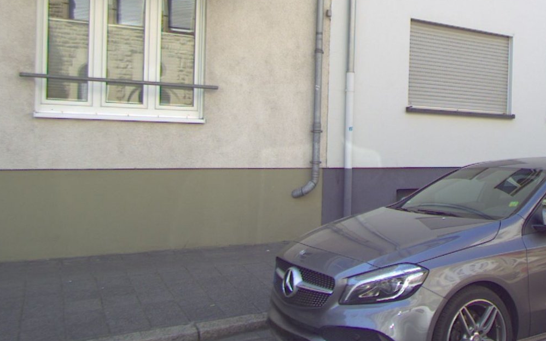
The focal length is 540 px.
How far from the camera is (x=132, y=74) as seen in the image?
22.9 feet

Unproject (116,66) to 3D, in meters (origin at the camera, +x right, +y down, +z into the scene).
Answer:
(-1.85, -1.22, 6.87)

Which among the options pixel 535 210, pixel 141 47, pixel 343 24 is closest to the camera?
pixel 535 210

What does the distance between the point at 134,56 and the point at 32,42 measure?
1063 millimetres

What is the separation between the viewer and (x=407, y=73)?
327 inches

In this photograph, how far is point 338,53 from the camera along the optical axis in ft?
25.3

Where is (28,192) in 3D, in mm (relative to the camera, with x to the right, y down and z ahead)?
(-2662, 221, 6564)

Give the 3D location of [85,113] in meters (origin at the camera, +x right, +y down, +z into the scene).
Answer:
(-2.15, -0.66, 6.75)

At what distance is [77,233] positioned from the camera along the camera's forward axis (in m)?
6.78

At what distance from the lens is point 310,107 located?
24.7 ft

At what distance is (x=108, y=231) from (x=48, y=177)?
0.89 meters

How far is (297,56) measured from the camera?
24.7 ft

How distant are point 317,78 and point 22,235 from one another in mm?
4022

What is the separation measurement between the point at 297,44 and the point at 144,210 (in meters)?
2.90

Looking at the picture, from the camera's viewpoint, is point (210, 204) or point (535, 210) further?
point (210, 204)

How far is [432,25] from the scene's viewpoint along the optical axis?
8.46 meters

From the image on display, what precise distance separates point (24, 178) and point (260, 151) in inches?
107

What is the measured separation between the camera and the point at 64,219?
6.69 metres

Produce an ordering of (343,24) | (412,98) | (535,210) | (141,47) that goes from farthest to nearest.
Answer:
(412,98) > (343,24) > (141,47) > (535,210)

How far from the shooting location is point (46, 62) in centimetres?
666

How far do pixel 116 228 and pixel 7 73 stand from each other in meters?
2.02

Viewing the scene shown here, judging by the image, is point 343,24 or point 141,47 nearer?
point 141,47

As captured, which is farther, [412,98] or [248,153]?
[412,98]
